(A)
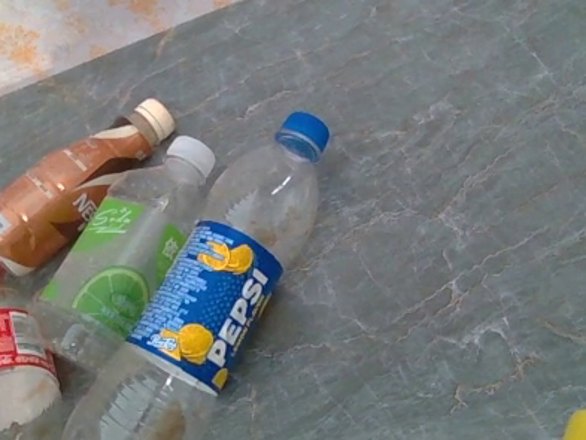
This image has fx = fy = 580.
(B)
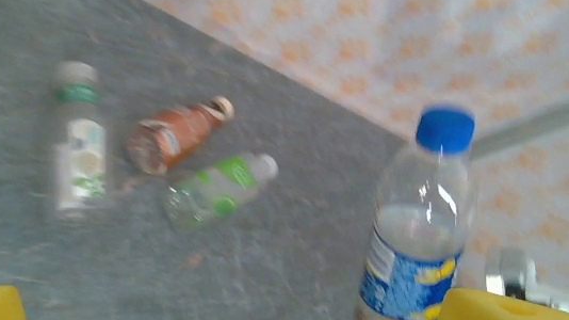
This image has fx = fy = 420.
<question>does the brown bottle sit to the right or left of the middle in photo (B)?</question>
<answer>Left</answer>
